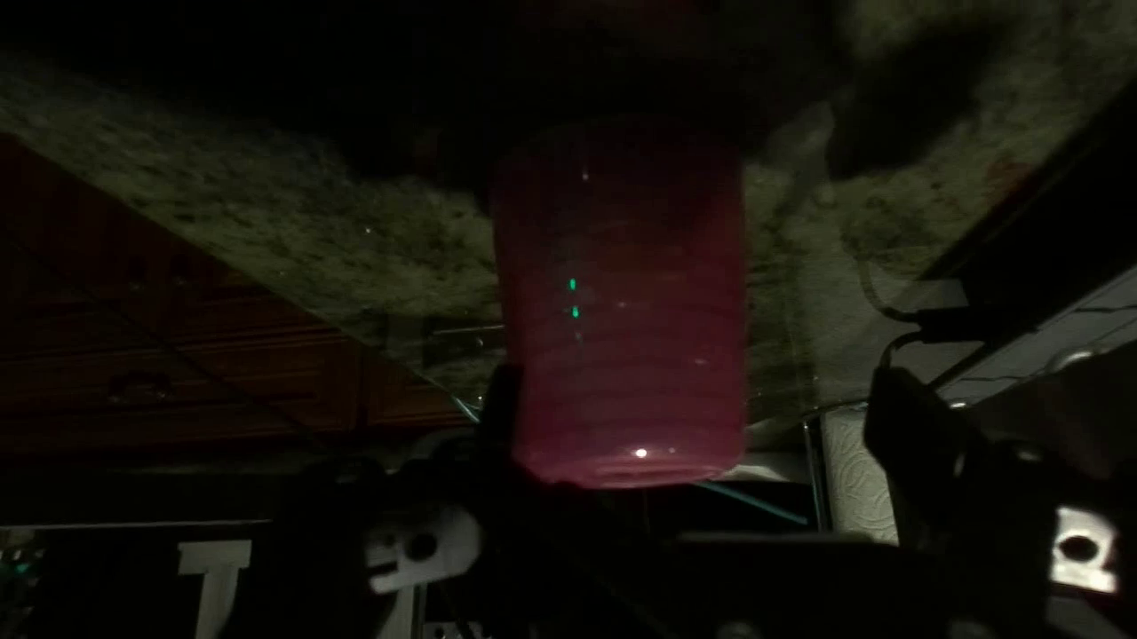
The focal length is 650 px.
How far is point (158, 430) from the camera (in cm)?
96.1
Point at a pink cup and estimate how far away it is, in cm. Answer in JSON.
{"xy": [617, 189], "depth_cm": 15.5}
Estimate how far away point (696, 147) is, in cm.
16.4
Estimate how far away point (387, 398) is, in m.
0.902
